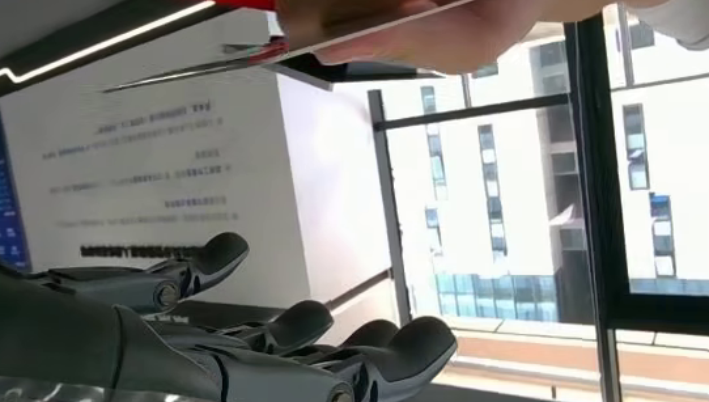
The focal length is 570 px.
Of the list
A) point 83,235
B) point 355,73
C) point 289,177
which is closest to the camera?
point 355,73

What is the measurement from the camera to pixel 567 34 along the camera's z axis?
10.922 feet

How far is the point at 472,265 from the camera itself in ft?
13.382

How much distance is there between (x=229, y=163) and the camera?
3.417 m

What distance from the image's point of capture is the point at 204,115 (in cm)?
345.6

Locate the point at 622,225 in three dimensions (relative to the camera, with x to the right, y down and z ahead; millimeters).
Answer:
(1511, 141, 3362)

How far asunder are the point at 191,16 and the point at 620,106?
2595 mm

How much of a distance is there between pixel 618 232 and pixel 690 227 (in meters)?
0.345

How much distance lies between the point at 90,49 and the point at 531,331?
12.161ft

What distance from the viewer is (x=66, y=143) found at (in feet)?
14.065

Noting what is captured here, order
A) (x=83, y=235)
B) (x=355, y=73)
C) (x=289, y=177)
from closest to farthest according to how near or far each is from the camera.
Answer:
(x=355, y=73) < (x=289, y=177) < (x=83, y=235)

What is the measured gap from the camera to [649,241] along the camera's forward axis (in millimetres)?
3331

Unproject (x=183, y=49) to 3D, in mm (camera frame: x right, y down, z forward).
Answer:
(-1084, -963, 3471)

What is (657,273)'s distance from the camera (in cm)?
333.3

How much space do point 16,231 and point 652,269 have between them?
5.047m

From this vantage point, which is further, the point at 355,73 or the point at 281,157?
the point at 281,157

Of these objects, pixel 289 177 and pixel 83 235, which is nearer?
pixel 289 177

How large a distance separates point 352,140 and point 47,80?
8.390 ft

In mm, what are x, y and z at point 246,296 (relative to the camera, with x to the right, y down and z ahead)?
(-692, 608, 3547)

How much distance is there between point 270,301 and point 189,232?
0.763 meters

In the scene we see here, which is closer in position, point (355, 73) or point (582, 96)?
point (355, 73)

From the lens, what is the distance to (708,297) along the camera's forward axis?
3.207 metres

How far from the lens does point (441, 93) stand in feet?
13.045
